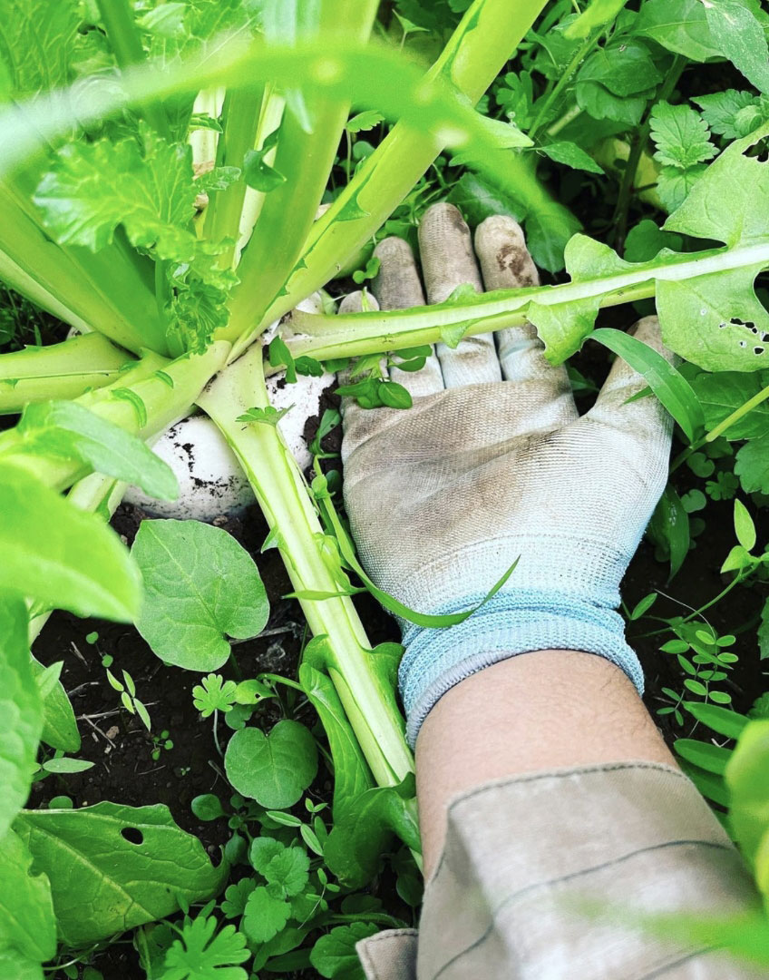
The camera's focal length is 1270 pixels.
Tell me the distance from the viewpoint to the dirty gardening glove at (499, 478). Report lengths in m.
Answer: roughly 0.564 meters
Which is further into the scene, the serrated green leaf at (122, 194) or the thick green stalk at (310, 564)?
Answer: the thick green stalk
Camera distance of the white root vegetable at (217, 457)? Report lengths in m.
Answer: roughly 0.574 meters
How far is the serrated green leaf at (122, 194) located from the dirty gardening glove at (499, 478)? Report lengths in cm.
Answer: roughly 23.1 centimeters
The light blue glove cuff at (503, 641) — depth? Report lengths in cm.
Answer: roughly 50.5 centimeters
